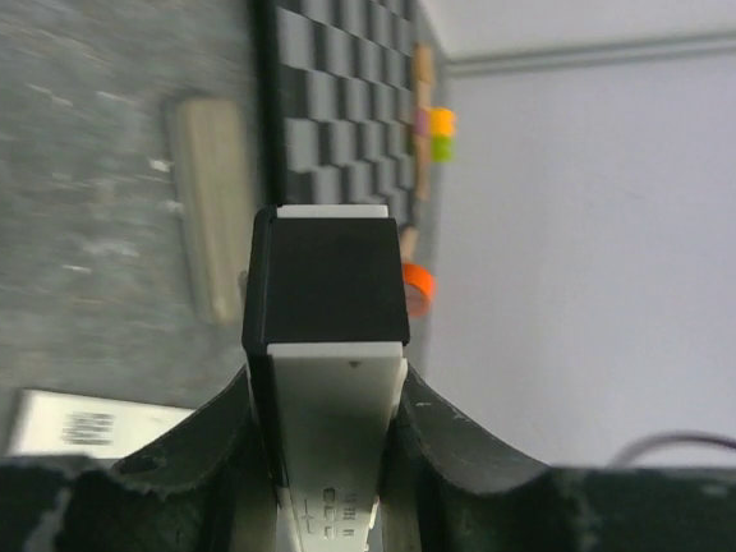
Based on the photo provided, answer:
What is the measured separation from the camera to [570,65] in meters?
0.858

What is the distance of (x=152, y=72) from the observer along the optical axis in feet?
0.934

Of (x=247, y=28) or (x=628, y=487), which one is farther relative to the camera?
(x=247, y=28)

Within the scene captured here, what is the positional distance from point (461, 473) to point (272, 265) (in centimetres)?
3.9

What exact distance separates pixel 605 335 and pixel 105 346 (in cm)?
71.0

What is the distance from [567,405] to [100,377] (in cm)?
69.7

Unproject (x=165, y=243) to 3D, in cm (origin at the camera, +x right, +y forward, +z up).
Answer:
(-11.2, 30.0, 1.8)

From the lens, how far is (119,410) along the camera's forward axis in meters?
0.270

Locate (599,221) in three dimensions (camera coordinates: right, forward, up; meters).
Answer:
(0.334, 0.819, 0.078)

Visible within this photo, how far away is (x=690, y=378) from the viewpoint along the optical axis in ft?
2.485

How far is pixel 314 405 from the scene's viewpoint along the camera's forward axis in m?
0.087

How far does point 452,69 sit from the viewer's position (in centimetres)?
90.7

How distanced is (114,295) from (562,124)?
0.759 meters

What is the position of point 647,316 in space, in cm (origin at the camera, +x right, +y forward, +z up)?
(38.5, 78.3, -5.6)

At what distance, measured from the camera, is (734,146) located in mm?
773

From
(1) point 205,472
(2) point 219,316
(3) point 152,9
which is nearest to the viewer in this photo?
(1) point 205,472

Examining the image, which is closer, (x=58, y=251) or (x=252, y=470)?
(x=252, y=470)

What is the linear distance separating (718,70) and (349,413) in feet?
2.979

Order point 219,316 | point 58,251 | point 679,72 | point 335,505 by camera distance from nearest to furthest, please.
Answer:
point 335,505, point 58,251, point 219,316, point 679,72

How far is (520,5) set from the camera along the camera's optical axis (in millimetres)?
763

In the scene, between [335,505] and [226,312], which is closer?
[335,505]

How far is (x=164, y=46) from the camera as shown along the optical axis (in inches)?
11.49

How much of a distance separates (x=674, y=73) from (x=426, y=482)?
0.915 meters
